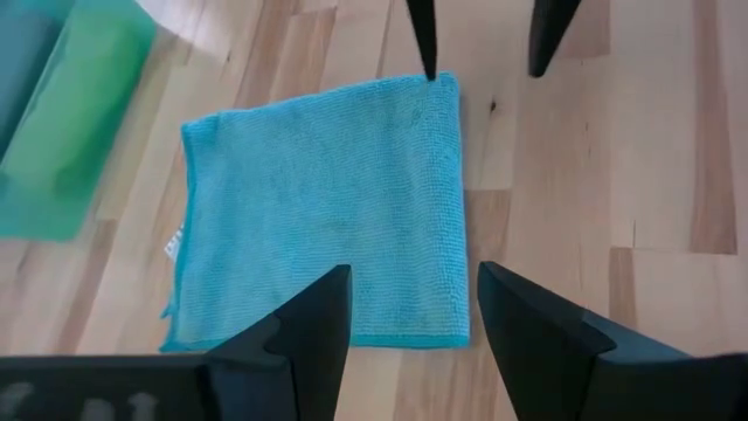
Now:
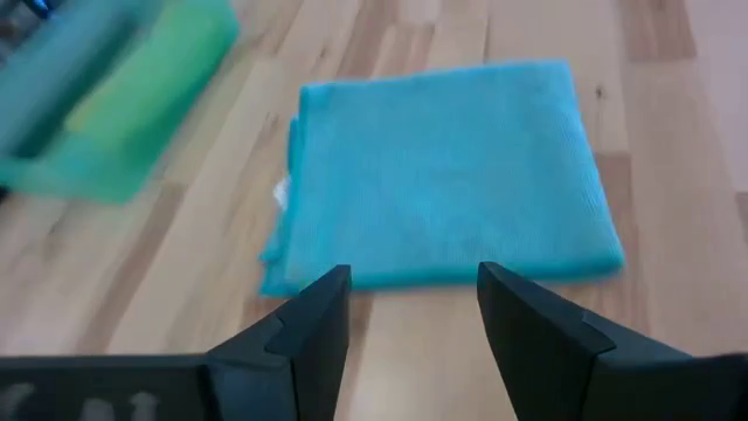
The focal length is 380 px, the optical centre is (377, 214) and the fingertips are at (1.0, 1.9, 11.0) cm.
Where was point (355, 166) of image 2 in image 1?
[239, 213]
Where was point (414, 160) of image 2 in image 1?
[293, 206]
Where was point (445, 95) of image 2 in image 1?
[324, 123]
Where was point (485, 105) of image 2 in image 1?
[362, 136]
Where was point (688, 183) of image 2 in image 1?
[566, 233]
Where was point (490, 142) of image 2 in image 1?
[364, 184]
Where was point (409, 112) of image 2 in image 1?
[290, 145]
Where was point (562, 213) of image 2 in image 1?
[419, 277]
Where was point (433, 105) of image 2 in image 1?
[312, 136]
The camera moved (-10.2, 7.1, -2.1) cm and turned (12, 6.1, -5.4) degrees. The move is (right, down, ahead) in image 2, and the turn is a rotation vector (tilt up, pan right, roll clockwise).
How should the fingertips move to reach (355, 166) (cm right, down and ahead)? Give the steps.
In image 1: (239, 213)
Lens distortion: small
Corrected for the turn = (239, 213) rotated by (-12, -6.1, 5.4) degrees = (185, 280)
Disparity in x = 185 - 355 = -170 px
Pixels from centre = 185 - 377 = -192 px
Depth = (focal length * move right - pixels from centre * move ahead) / disparity = (380 * (-10.2) - (-192) * (-2.1)) / (-170) = (-3876 - 403.2) / (-170) = -4279.2 / (-170) = 25.2 cm
Right of the camera = (x - centre x) * depth / focal length = (355 - 377) * 25.2 / 380 = -1.5 cm
Down from the camera = (y - centre y) * depth / focal length = (166 - 214) * 25.2 / 380 = -3.2 cm
Offset = (right, down, depth) - fingertips = (-1.5, -3.2, 25.2) - (1.0, 1.9, 11.0) = (-2.5, -5.1, 14.2) cm
Would closing now pinch that exact spot? no
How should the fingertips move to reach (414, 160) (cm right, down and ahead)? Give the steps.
In image 1: (293, 206)
Lens distortion: small
Corrected for the turn = (293, 206) rotated by (-12, -6.1, 5.4) degrees = (245, 277)
Disparity in x = 245 - 414 = -169 px
Pixels from centre = 245 - 377 = -132 px
Depth = (focal length * move right - pixels from centre * move ahead) / disparity = (380 * (-10.2) - (-132) * (-2.1)) / (-169) = (-3876 - 277.2) / (-169) = -4153.2 / (-169) = 24.6 cm
Right of the camera = (x - centre x) * depth / focal length = (414 - 377) * 24.6 / 380 = 2.4 cm
Down from the camera = (y - centre y) * depth / focal length = (160 - 214) * 24.6 / 380 = -3.5 cm
Offset = (right, down, depth) - fingertips = (2.4, -3.5, 24.6) - (1.0, 1.9, 11.0) = (1.4, -5.4, 13.6) cm
Would closing now pinch that exact spot? no
